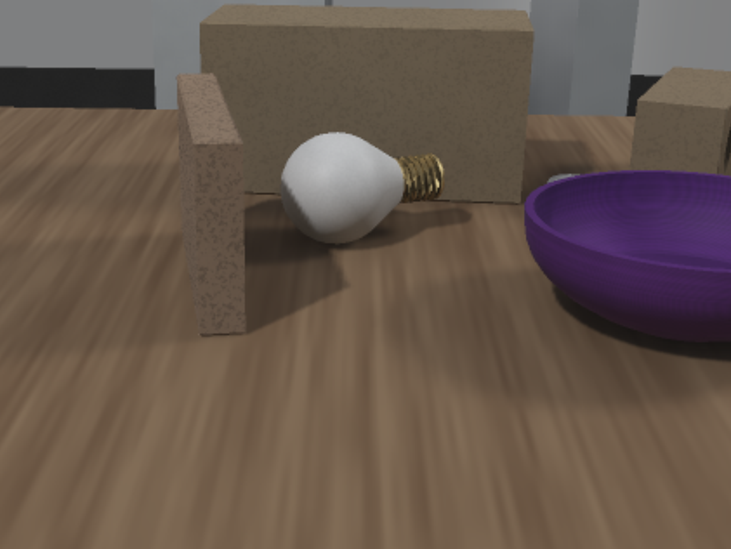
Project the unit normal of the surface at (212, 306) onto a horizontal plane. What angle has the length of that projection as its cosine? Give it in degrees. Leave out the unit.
0
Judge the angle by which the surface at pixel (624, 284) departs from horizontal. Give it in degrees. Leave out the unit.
78
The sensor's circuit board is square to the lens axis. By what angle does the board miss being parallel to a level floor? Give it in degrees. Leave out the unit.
70
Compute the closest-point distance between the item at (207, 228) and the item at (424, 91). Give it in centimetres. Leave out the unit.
3.9
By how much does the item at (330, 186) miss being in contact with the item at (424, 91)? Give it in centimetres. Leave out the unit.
2.1
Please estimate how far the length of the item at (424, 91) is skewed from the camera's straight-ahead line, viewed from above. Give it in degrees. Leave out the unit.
87
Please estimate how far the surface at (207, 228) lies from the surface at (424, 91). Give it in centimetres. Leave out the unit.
12.6
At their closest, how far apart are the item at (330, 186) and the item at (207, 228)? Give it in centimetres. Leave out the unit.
1.7
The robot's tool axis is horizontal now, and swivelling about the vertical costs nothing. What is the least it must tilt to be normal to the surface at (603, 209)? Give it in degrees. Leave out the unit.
23
